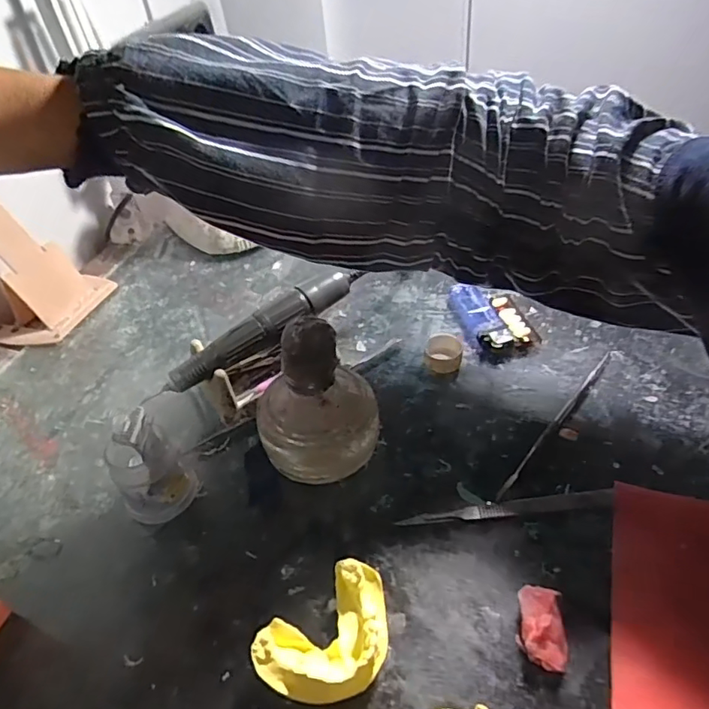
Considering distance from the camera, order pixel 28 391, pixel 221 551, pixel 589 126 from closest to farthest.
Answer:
pixel 589 126
pixel 221 551
pixel 28 391

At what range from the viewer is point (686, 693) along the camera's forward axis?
9.61 inches

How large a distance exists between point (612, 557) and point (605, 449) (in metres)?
0.072

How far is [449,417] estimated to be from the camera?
1.210 feet

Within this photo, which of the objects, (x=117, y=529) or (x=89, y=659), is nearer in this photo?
(x=89, y=659)

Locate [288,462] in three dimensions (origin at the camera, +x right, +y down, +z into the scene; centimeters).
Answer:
(-4.0, 6.5, 32.2)

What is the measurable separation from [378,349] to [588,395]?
0.512 feet

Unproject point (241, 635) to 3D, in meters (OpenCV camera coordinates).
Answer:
(-0.059, 0.146, 0.278)

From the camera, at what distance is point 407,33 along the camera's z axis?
85.2 cm

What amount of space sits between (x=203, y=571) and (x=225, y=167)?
0.221 m

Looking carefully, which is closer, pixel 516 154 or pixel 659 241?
pixel 659 241

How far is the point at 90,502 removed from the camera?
0.348m

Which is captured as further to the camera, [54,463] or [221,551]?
[54,463]

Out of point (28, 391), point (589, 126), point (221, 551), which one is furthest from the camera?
point (28, 391)

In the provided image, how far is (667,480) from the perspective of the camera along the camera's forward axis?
31.8 centimetres

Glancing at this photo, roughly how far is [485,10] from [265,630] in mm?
882

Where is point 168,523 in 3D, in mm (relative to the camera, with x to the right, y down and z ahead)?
(-114, 104, 329)

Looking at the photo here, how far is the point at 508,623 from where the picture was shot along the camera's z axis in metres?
0.273

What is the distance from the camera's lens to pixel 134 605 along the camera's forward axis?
11.53 inches

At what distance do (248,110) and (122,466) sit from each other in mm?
208

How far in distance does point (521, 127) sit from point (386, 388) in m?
0.196

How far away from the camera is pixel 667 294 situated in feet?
0.867

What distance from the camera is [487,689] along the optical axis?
25.3 centimetres
